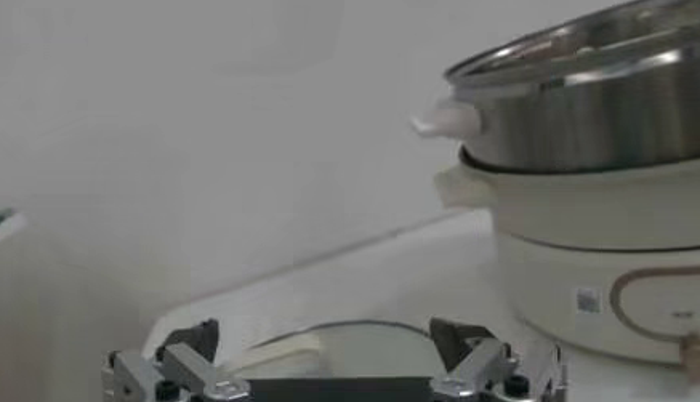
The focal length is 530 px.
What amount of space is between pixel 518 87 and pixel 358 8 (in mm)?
387

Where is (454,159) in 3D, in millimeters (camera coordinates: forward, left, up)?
(751, -143, 58)

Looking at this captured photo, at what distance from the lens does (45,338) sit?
2.424 ft

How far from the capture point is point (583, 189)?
13.82 inches

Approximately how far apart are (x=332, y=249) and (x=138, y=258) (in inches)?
10.99

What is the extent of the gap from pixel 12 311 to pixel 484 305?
0.662 metres

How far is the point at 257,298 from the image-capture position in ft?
2.262

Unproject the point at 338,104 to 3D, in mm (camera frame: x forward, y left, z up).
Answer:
(714, 17, 129)

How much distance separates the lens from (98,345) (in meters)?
0.751

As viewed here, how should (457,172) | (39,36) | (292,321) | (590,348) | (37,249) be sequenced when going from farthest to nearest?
1. (37,249)
2. (39,36)
3. (292,321)
4. (457,172)
5. (590,348)

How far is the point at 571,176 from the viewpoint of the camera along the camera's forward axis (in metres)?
0.347

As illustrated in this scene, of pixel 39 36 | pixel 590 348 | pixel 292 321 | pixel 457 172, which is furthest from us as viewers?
pixel 39 36

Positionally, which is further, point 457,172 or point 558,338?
point 457,172

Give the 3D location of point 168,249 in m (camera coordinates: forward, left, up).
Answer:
(0.731, 0.259, -0.069)

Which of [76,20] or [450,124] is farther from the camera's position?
[76,20]

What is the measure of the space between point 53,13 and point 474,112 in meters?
0.564

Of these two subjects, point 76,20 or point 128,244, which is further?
point 128,244

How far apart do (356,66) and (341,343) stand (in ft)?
1.212

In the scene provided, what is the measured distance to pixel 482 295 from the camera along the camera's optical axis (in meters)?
0.534

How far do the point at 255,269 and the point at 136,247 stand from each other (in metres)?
0.173

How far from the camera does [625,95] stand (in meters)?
0.314

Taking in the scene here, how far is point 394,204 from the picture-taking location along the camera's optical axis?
0.755 m

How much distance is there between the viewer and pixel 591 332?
0.390 metres
